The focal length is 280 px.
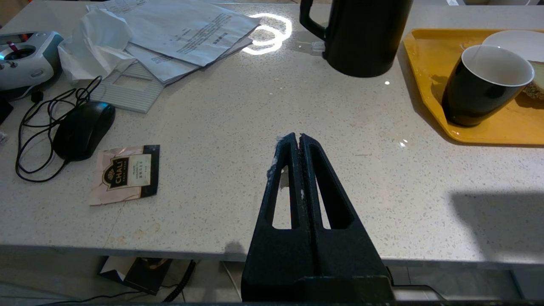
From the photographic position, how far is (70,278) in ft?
2.75

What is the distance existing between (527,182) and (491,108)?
0.12m

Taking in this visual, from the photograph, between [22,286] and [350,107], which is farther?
[22,286]

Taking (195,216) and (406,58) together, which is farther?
(406,58)

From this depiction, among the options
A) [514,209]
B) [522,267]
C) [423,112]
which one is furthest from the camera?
[423,112]

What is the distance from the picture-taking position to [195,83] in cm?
51.5

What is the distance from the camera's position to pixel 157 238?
35.4 centimetres

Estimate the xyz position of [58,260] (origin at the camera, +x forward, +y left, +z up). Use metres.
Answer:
(0.776, 0.619, -0.296)

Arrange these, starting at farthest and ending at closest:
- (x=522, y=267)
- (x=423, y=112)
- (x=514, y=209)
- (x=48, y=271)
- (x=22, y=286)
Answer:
(x=48, y=271), (x=22, y=286), (x=423, y=112), (x=514, y=209), (x=522, y=267)

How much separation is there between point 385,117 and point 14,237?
57.2cm

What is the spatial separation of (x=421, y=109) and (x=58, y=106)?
640mm

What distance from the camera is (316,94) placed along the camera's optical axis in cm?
50.0

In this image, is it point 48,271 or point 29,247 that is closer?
point 29,247

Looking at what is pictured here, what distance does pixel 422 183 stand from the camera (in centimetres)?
39.5

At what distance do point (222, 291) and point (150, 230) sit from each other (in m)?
0.78

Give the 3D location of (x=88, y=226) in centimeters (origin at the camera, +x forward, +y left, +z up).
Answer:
(36.4, 24.9, -9.3)

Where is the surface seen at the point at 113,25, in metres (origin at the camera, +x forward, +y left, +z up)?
(0.558, 0.330, 0.272)

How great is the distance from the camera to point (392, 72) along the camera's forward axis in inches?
20.96

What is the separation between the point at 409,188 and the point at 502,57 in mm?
246

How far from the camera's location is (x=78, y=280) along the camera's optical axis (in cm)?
86.9

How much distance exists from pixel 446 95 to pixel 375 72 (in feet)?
0.43

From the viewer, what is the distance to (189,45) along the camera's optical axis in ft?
1.87

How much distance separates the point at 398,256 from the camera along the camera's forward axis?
33.9cm
